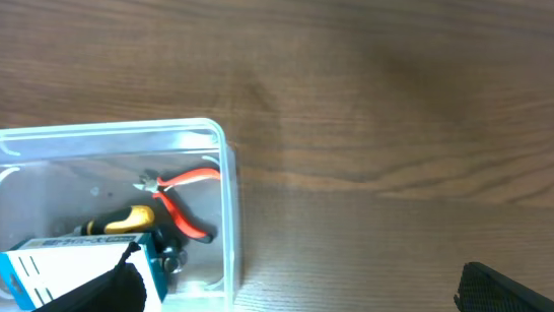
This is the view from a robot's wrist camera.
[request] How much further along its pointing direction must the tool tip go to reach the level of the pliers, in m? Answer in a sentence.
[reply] That'd be 0.256 meters.
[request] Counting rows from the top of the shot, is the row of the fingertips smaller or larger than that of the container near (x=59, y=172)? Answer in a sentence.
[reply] The row number is larger for the fingertips.
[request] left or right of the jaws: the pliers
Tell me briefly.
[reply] Left, I think.
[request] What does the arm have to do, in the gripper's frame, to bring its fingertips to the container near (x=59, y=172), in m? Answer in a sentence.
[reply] It's 0.278 meters to the left, 0.088 meters down and 0.268 meters forward in the gripper's frame.
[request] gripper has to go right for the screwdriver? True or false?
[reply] false
